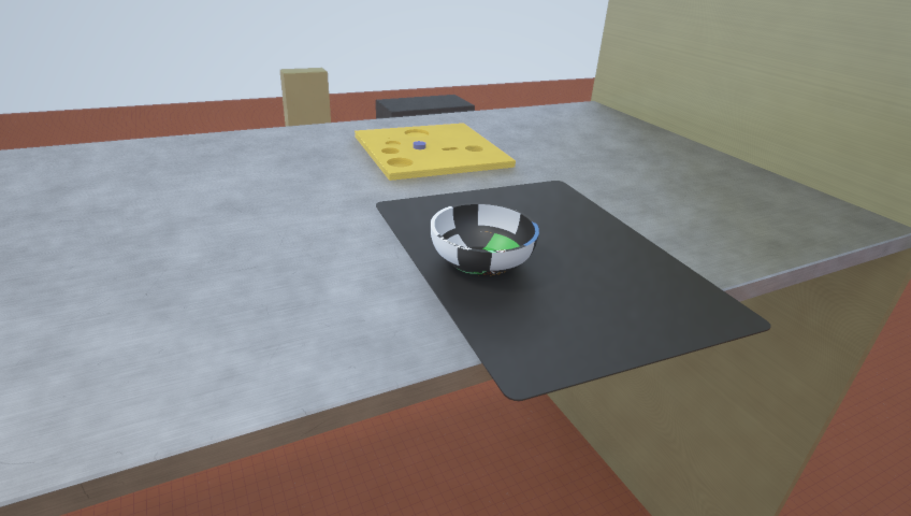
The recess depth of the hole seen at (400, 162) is 10 mm.
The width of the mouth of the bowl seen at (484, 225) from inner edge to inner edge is 113 mm.
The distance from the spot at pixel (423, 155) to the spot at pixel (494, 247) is 309 mm.
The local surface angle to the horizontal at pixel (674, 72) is 90 degrees.
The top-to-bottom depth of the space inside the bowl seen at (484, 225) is 44 mm.
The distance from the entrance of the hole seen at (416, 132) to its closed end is 7 mm.
